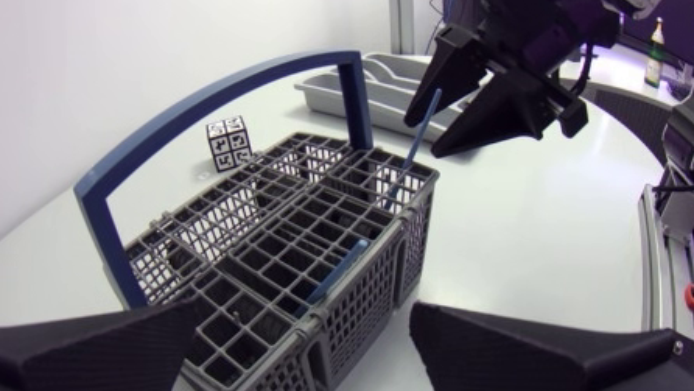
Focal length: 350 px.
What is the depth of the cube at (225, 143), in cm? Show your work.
Real size ≈ 5.8 cm
Endpoints: (210, 148), (248, 138)
Apparent size = sqrt((248 - 210)^2 + (148 - 138)^2) = 39 px
Distance from the camera = focal length * real size / apparent size = 350 * 5.8 / 39 = 52.1 cm
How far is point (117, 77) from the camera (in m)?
0.603
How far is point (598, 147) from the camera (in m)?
0.468
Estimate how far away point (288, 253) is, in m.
0.215
